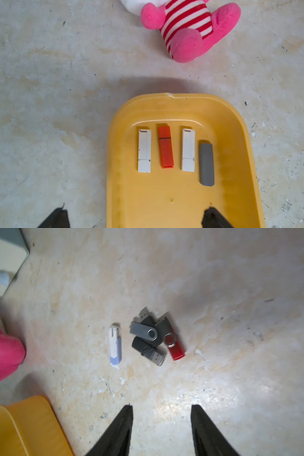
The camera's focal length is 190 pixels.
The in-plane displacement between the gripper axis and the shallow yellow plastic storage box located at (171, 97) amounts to 3.7cm right and 0.0cm up.
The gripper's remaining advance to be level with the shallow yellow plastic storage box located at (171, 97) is 14.2cm.
